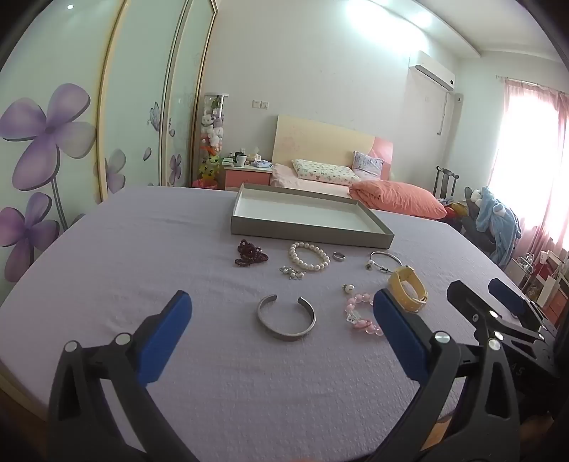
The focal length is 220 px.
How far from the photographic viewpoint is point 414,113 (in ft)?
7.398

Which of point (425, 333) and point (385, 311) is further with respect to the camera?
point (385, 311)

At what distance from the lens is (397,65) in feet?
6.310

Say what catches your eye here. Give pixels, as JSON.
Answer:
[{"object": "silver cuff bracelet", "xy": [286, 318]}]

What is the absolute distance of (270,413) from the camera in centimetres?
13.6

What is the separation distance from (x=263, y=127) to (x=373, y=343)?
234.0 centimetres

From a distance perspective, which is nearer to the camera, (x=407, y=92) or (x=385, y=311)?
(x=385, y=311)

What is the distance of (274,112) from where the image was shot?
6.904 feet

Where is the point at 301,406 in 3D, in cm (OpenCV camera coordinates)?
(1.5, 15.2, 14.5)

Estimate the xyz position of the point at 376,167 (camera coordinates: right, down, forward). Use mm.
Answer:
(1099, -761, 2345)

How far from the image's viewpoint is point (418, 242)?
495 millimetres

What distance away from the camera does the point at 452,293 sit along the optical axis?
12.0cm

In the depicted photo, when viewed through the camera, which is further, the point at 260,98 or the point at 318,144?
the point at 318,144

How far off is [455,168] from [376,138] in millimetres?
1420

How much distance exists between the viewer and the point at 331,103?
2123mm

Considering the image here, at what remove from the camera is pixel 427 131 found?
7.851 ft

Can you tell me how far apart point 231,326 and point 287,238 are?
0.211m

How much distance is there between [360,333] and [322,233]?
0.205 metres
